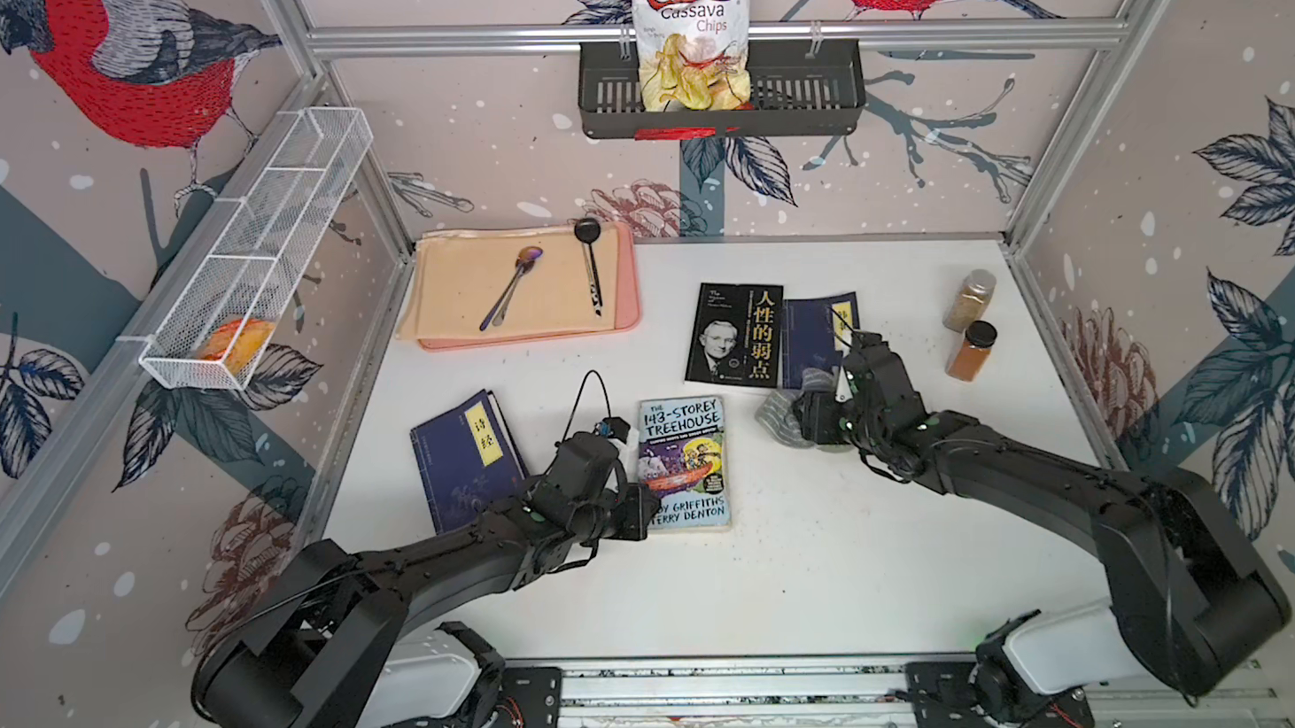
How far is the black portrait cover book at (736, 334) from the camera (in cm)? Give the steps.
True size ≈ 14.8 cm
Edge pixels: (692, 331), (781, 336)
Size in pixels = √((781 - 692)² + (336 - 331)²) = 89 px
Focal length ≈ 640 px
Distance from the camera = focal length × true size / size in pixels = 640 × 14.8 / 89 = 106.4 cm
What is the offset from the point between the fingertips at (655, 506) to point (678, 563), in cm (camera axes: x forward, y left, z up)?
-1.5, -3.0, -7.2
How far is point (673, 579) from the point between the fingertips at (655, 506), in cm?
9.8
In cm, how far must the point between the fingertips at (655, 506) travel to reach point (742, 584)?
15.1
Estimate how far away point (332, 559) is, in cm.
46.5
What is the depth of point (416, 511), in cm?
89.9
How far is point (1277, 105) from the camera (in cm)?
72.8
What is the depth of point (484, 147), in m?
1.12
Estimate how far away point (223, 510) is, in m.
0.81
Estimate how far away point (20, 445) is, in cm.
56.0
